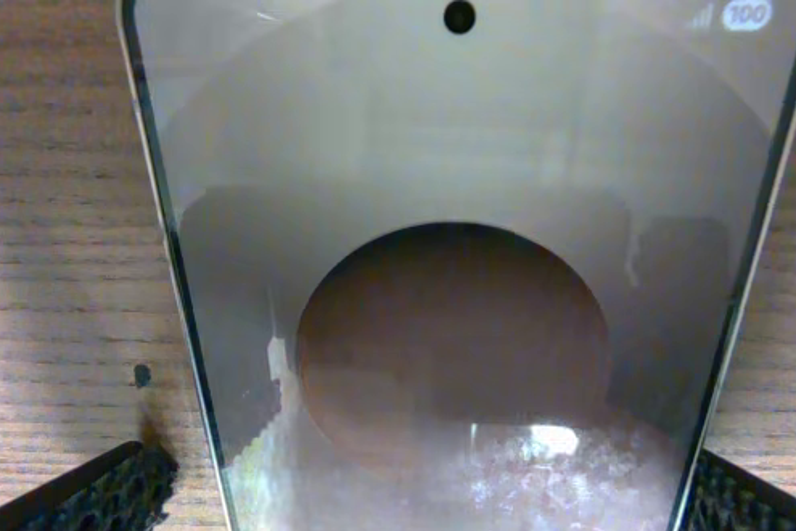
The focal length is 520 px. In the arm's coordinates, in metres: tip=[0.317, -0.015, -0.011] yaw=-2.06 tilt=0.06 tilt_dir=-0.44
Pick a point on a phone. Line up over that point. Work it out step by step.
Phone: at (451, 322)
Where the gripper would land: (410, 474)
Gap right in the picture ≈ 0.006 m
Gap up in the picture ≈ 0.034 m
Picture right, in the arm's axes = (cos(yaw), sin(yaw)) = (cos(-2.06), sin(-2.06)) = (-0.470, -0.883)
Picture up, in the arm's axes = (-sin(yaw), cos(yaw)) = (0.883, -0.470)
Move = gap right × picture right + gap up × picture up = 0.006 × (-0.470, -0.883) + 0.034 × (0.883, -0.470) = (0.027, -0.021) m
Target = tip + move = (0.317, -0.015) + (0.027, -0.021) = (0.344, -0.036) m
Distance to move = √(0.027² + (-0.021)²) = 0.034 m
Lined up before moving (within 0.02 m)? 0.034 ≥ 0.02, so no
